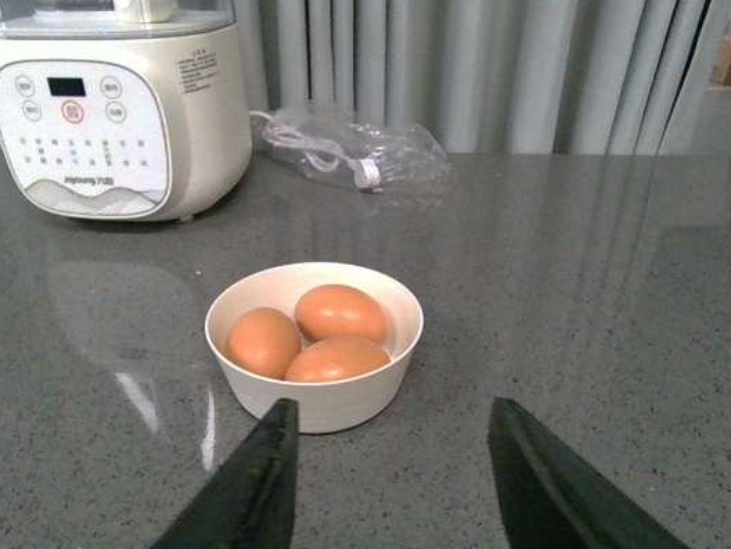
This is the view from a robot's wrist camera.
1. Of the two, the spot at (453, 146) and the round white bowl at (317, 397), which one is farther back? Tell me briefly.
The spot at (453, 146), by depth.
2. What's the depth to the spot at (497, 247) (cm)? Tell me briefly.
About 48.4 cm.
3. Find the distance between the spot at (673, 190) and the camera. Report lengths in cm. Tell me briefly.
I'd say 61.4 cm.
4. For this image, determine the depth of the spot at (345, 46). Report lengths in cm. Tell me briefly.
65.9 cm or so.
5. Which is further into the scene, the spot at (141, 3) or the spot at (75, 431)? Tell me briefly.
It would be the spot at (141, 3).
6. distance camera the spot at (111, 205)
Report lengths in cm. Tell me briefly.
Somewhere near 46.6 cm.
